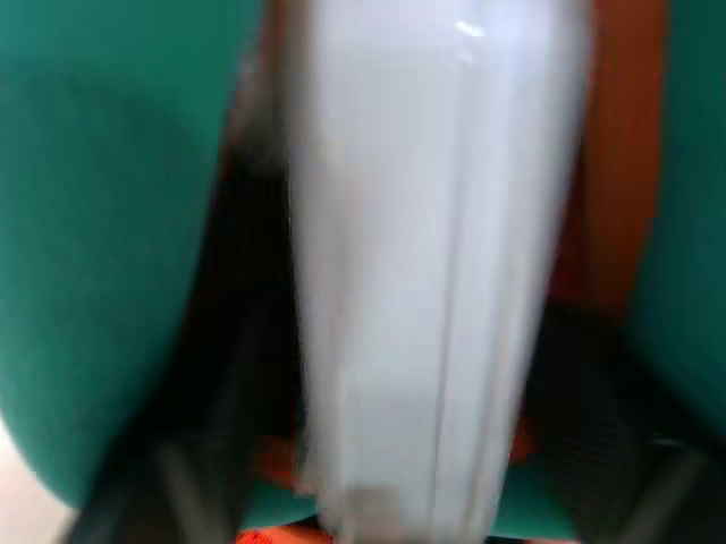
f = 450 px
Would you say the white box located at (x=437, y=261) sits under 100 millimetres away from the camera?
yes

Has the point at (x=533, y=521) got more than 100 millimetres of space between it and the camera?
no

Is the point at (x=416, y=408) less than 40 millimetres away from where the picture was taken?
no

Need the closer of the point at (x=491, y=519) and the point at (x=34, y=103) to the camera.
Closer: the point at (x=34, y=103)

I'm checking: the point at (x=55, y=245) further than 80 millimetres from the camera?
no

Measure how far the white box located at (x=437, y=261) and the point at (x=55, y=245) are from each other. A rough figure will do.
Looks like 47 millimetres.

